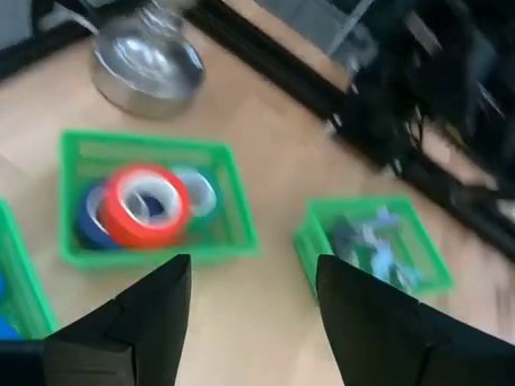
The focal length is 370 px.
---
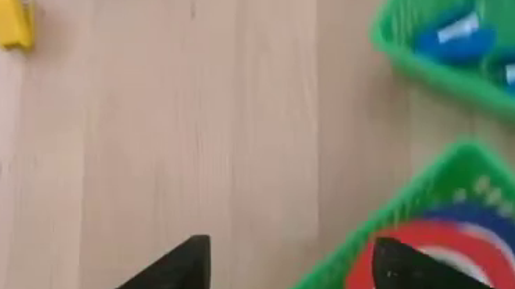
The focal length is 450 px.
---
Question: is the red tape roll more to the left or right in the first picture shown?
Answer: Left

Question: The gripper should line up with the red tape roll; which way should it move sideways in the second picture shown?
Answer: Right

